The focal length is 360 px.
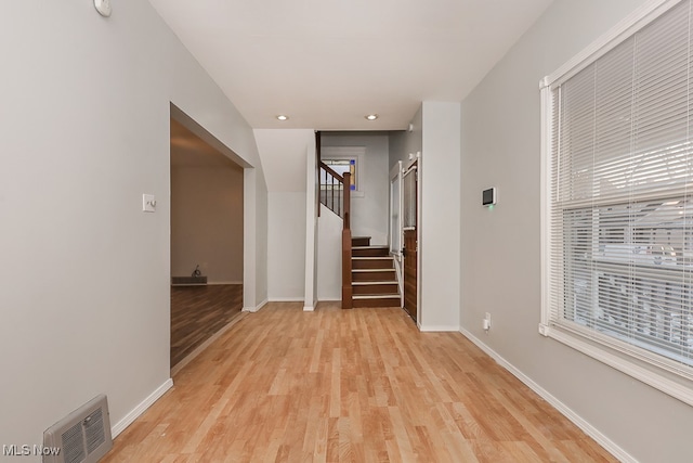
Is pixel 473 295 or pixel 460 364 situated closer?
pixel 460 364

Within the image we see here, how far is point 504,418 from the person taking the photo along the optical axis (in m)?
2.18

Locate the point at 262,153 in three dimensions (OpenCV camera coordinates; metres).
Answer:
(-1.29, -1.19, 5.50)

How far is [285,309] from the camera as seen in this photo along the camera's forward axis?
548 centimetres

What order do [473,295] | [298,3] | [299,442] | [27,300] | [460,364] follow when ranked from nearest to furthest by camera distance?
[27,300] < [299,442] < [298,3] < [460,364] < [473,295]

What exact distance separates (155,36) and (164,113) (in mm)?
496

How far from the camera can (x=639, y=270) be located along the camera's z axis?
1.72 meters

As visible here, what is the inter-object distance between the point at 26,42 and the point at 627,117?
106 inches

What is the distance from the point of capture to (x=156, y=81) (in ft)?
8.00

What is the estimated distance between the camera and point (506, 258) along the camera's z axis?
3031 mm

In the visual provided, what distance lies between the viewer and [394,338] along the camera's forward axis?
3.90m

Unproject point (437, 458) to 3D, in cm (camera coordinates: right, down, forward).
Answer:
(45, 112, 178)

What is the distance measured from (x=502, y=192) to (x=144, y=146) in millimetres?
2754

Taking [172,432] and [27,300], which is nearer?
[27,300]

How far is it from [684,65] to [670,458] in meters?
1.65

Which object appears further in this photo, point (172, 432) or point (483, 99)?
point (483, 99)

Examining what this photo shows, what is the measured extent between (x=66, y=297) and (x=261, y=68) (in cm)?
247

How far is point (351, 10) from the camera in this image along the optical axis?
2.40 meters

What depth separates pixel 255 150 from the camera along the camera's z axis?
5.31 metres

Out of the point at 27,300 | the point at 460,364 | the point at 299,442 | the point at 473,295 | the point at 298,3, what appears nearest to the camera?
the point at 27,300

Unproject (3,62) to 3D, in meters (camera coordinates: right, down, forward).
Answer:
(-1.27, -0.63, 1.33)

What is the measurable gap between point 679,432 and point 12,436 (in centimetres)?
266

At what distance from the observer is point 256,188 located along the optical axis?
546 cm
